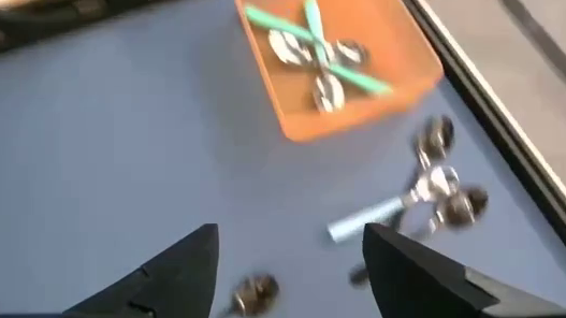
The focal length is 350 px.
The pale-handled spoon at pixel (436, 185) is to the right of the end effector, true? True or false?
True
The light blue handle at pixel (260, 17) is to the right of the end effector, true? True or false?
False
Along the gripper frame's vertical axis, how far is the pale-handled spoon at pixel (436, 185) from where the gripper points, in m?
down 0.08
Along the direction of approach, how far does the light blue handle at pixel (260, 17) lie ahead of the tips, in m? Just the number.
0.43
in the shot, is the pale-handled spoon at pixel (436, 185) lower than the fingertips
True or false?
False
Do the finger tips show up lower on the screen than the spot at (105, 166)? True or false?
True
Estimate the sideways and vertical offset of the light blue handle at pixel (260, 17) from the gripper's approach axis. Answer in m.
left 0.02, then up 0.10
